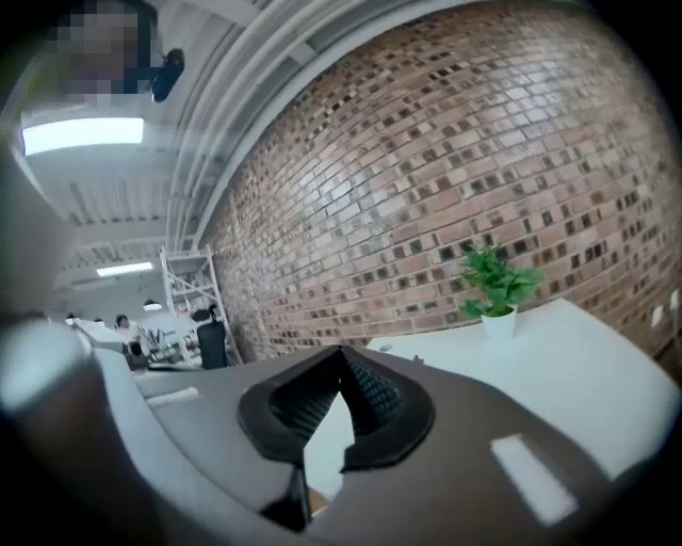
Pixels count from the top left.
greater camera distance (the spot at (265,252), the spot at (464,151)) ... the spot at (265,252)
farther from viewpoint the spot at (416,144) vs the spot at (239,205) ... the spot at (239,205)
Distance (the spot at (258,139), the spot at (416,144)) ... 1246mm
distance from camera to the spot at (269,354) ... 1299mm
